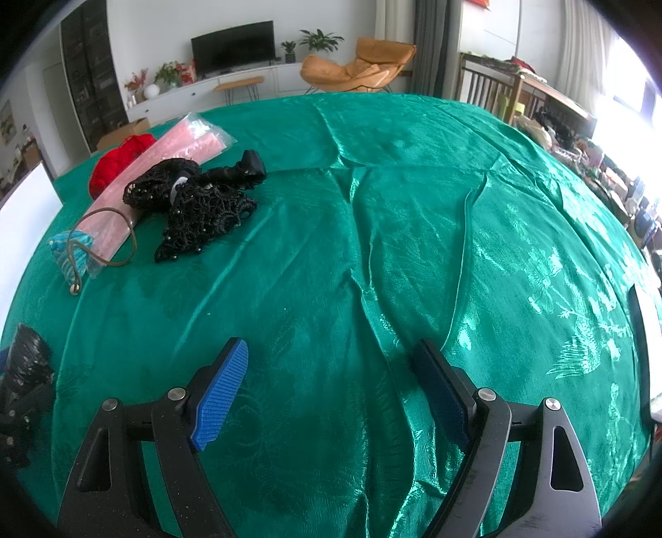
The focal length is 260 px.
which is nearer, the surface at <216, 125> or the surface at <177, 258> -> The surface at <177, 258>.
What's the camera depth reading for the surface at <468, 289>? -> 13.5 cm.
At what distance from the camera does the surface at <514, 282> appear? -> 13.6 cm.
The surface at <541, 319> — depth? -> 11.7 cm.
